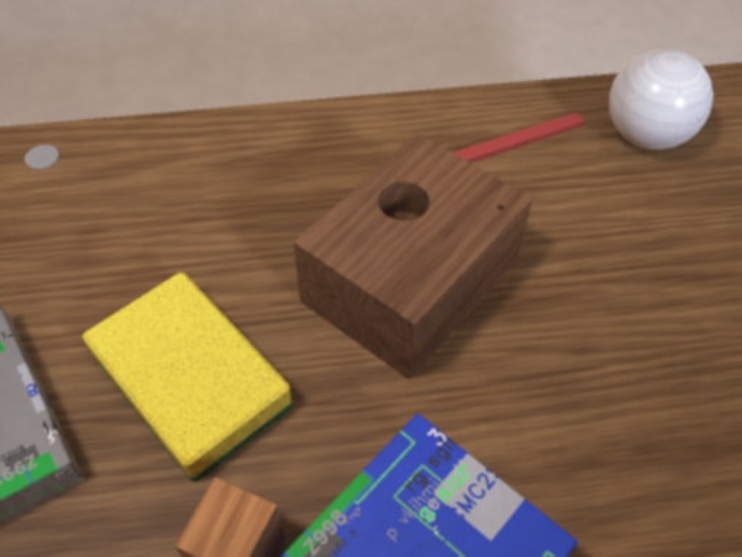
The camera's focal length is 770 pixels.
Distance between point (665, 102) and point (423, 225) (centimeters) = 19.4
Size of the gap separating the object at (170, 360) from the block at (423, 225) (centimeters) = 4.7
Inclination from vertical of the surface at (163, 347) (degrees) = 90
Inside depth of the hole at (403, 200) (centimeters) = 2.6
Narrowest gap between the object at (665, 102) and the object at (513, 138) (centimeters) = 1.9
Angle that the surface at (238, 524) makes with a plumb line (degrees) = 90
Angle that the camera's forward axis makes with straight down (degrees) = 36
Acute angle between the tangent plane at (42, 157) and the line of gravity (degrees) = 89
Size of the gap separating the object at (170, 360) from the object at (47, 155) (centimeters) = 15.2
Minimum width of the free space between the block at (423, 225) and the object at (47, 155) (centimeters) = 21.0
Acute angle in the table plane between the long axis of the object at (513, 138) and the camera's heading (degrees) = 65
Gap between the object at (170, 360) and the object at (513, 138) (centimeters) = 18.9
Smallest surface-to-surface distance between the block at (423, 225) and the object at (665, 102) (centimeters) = 12.1
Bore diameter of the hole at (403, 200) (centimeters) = 3.0
